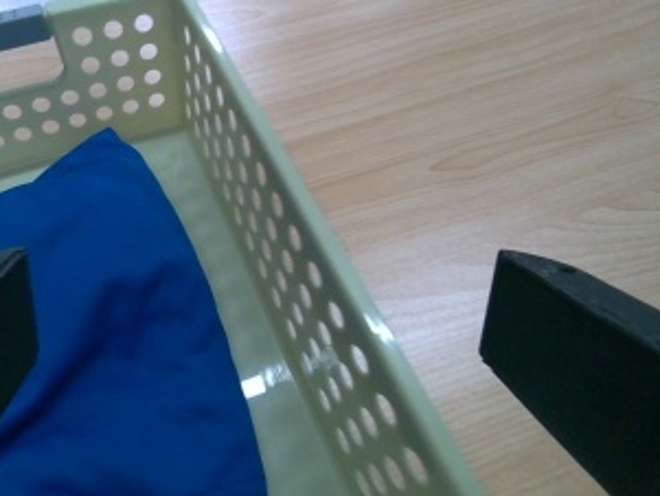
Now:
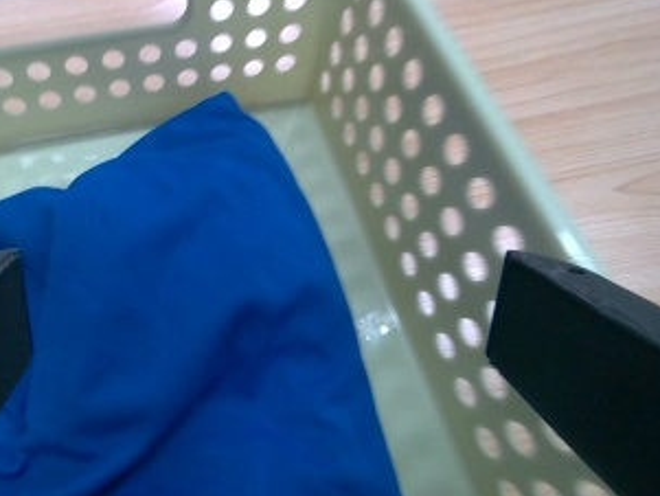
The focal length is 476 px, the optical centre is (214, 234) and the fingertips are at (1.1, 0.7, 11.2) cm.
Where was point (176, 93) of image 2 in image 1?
[71, 133]
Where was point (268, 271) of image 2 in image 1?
[134, 257]
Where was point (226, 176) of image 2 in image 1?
[103, 190]
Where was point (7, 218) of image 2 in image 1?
out of view
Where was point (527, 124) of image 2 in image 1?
[361, 126]
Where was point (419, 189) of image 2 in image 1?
[258, 183]
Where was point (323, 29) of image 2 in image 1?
[177, 71]
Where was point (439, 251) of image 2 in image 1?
[277, 232]
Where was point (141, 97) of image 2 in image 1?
[42, 139]
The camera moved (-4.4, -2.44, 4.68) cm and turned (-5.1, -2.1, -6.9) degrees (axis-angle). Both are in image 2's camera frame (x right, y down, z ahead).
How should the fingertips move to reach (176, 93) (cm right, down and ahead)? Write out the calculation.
Match in image 1: (71, 133)
Lens distortion: small
Corrected for the turn = (71, 133) rotated by (5.1, 2.1, 6.9) degrees = (102, 73)
Disparity in x = 102 - 176 = -74 px
Pixels from centre = 102 - 214 = -112 px
Depth = (focal length * move right - pixels from centre * move ahead) / disparity = (476 * (-4.4) - (-112) * 4.68) / (-74) = (-2094.4 - (-524.16)) / (-74) = -1570.24 / (-74) = 21.2 cm
Right of the camera = (x - centre x) * depth / focal length = (176 - 214) * 21.2 / 476 = -1.7 cm
Down from the camera = (y - centre y) * depth / focal length = (93 - 234) * 21.2 / 476 = -6.3 cm
From the fingertips = (right, down, depth) - fingertips = (-1.7, -6.3, 21.2) - (1.1, 0.7, 11.2) = (-2.8, -7.0, 10.0) cm
Between the fingers? no
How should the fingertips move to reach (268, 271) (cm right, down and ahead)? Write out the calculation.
Match in image 1: (134, 257)
Lens distortion: small
Corrected for the turn = (134, 257) rotated by (5.1, 2.1, 6.9) degrees = (152, 206)
Disparity in x = 152 - 268 = -116 px
Pixels from centre = 152 - 214 = -62 px
Depth = (focal length * move right - pixels from centre * move ahead) / disparity = (476 * (-4.4) - (-62) * 4.68) / (-116) = (-2094.4 - (-290.16)) / (-116) = -1804.24 / (-116) = 15.6 cm
Right of the camera = (x - centre x) * depth / focal length = (268 - 214) * 15.6 / 476 = 1.8 cm
Down from the camera = (y - centre y) * depth / focal length = (271 - 234) * 15.6 / 476 = 1.2 cm
From the fingertips = (right, down, depth) - fingertips = (1.8, 1.2, 15.6) - (1.1, 0.7, 11.2) = (0.7, 0.5, 4.4) cm
Between the fingers? no
